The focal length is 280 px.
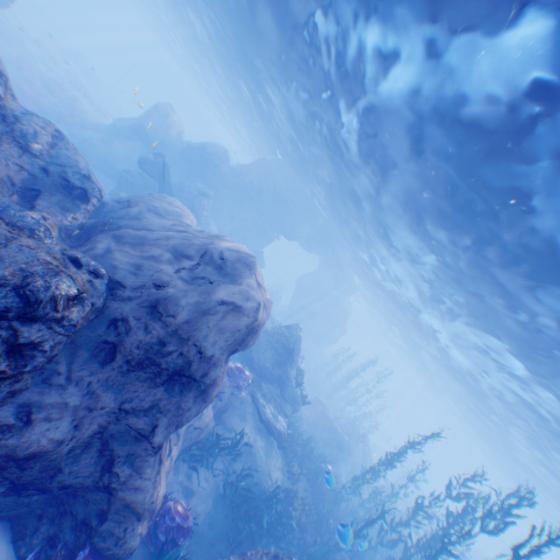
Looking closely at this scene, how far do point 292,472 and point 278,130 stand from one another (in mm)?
24115

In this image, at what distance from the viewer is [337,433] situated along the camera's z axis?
22422 millimetres

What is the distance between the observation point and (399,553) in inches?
677

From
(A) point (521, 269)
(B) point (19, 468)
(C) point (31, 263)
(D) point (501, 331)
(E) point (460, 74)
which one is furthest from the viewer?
(D) point (501, 331)

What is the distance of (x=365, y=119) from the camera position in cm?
1188

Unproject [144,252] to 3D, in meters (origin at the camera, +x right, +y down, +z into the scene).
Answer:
(-3.01, -0.61, 6.23)

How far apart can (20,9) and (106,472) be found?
5085cm

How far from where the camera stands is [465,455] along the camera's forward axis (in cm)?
6562

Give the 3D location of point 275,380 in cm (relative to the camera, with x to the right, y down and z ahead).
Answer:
(-27, 568, 1588)

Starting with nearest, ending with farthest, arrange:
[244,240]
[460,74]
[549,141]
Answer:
[549,141] → [460,74] → [244,240]

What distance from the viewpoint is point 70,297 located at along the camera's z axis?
373cm

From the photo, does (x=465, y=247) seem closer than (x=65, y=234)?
No

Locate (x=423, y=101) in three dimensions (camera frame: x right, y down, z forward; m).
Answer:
(4.44, -5.49, 8.63)

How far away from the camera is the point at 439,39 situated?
6961mm

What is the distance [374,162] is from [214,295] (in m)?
11.4

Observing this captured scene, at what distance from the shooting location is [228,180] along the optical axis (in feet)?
89.0

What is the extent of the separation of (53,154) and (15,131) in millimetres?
855

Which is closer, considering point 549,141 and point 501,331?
point 549,141

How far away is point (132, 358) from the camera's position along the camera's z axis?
4.93m

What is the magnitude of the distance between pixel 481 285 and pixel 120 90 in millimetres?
88500

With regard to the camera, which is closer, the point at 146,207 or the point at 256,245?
the point at 146,207

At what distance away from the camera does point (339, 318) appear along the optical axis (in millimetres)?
38875

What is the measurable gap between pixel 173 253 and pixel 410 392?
89.7 meters
